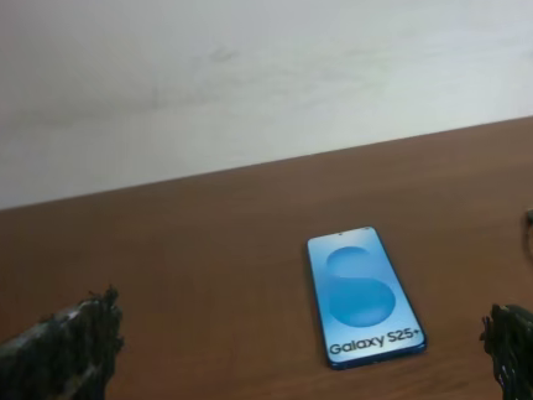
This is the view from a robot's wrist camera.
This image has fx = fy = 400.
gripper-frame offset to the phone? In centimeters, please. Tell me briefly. Move 5 centimeters right, 17 centimeters down and 16 centimeters forward.
